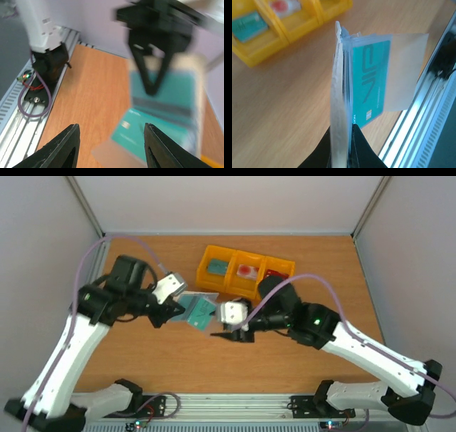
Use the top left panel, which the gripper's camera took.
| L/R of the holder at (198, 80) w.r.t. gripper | Right. |
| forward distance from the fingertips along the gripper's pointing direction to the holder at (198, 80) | 5.9 cm. |
